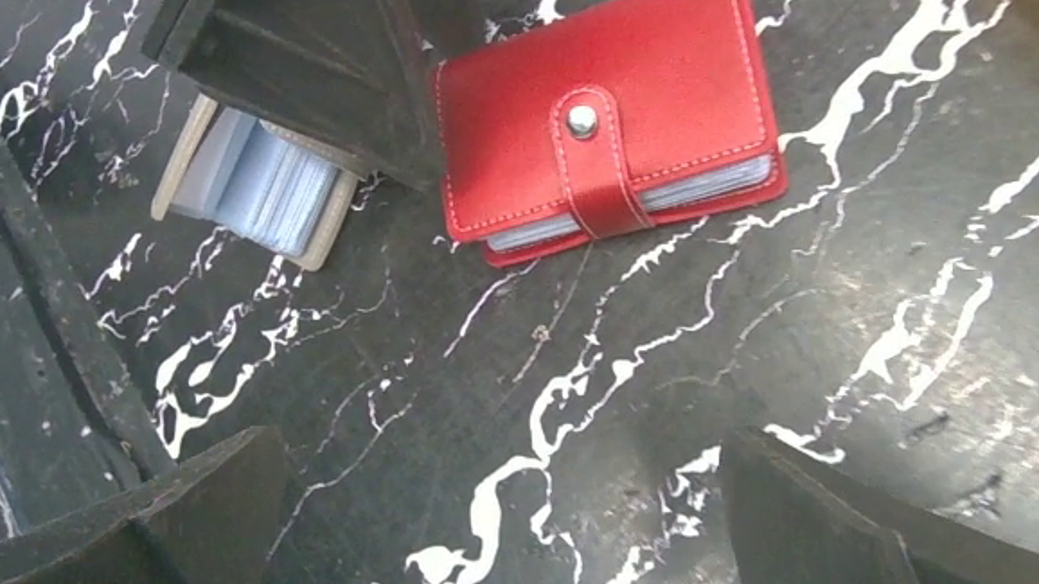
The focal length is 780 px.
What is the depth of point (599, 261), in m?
0.266
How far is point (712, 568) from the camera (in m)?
0.238
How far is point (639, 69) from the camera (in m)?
0.231
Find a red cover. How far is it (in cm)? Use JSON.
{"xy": [649, 58], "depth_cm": 23.0}
